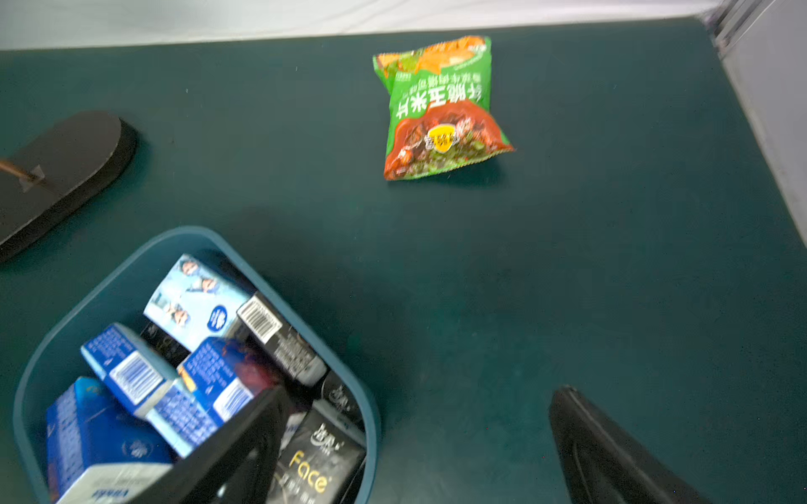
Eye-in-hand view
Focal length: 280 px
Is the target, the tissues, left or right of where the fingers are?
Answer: left
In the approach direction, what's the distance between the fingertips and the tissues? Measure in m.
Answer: 0.119
